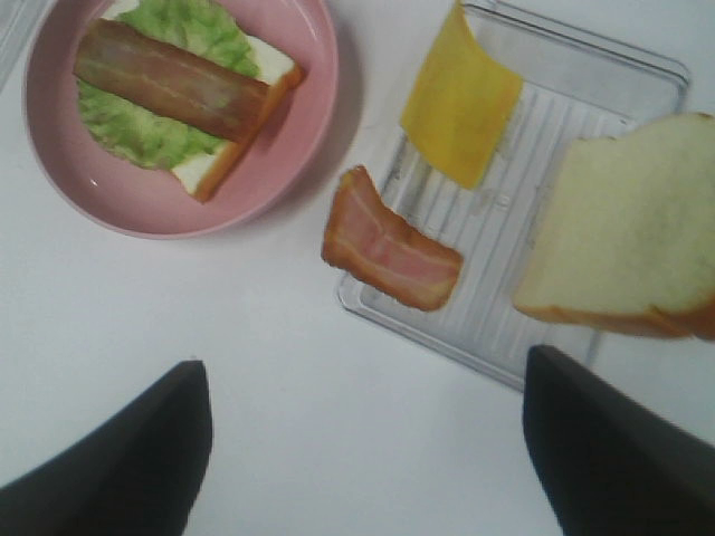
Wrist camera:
> What's nearer the camera in this picture, the point at (607, 207) or the point at (139, 270)?
The point at (607, 207)
> distance from camera to the point at (274, 50)? (Unit: cm) No need to be exact.
About 35 cm
> Estimate the distance that separates the point at (349, 437) and the point at (537, 51). (Unit: cm) No need to be exact.
About 25 cm
> Can you measure the point at (54, 165) to the point at (139, 270)? (Unit: cm) No need to be exact.
About 8 cm
